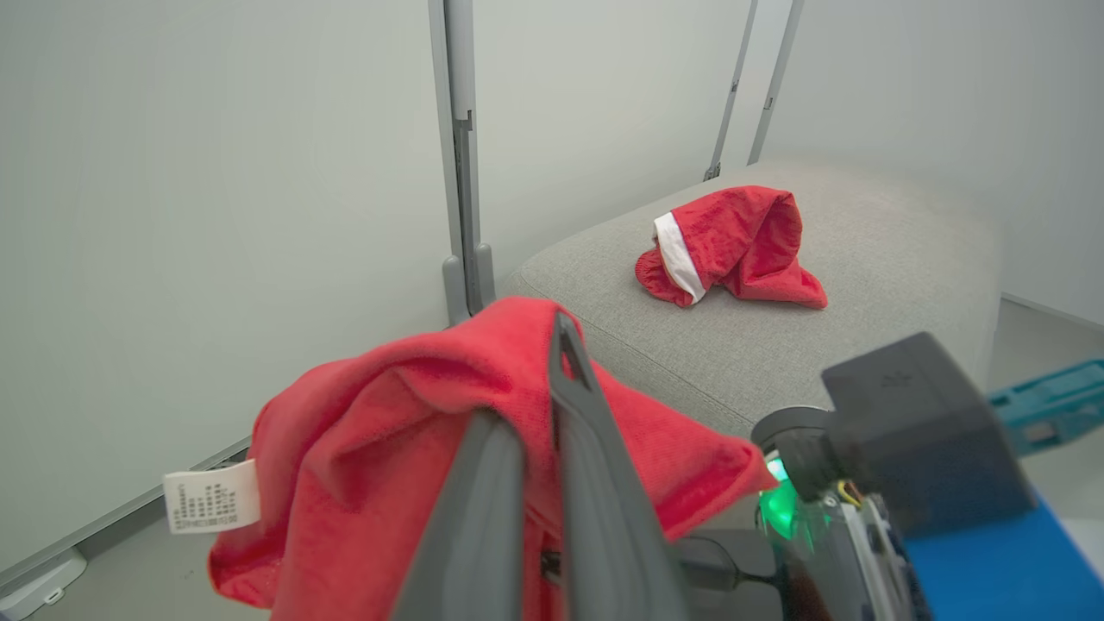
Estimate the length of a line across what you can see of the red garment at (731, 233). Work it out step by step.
Physical size ≈ 11.9 cm
Edges: (731, 291), (732, 188)
Size in the image = sqrt((732 - 731)^2 + (291 - 188)^2) = 103 px
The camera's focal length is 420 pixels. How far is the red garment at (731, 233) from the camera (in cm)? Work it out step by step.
Depth = focal length * physical size / size in the image = 420 * 11.9 / 103 = 48.5 cm
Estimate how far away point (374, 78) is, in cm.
57.9
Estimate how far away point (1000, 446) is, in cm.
7.1
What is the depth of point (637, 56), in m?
0.963
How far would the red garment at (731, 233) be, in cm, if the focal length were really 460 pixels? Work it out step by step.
Depth = focal length * physical size / size in the image = 460 * 11.9 / 103 = 53.1 cm
